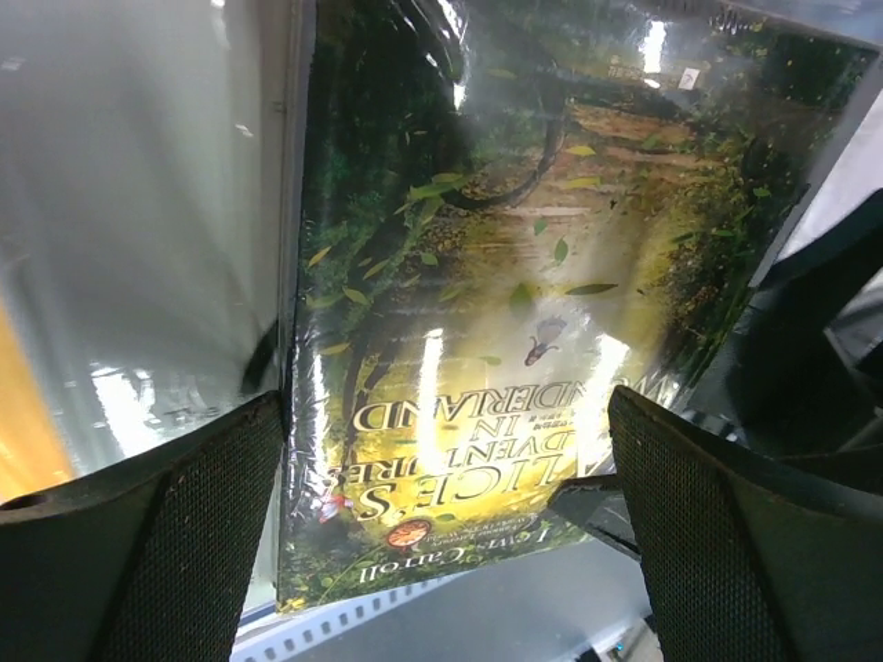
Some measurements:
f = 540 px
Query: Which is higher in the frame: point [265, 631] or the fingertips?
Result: the fingertips
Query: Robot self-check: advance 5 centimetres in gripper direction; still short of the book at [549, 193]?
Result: no
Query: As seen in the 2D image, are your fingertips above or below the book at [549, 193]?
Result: below
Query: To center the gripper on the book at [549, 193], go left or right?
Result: right
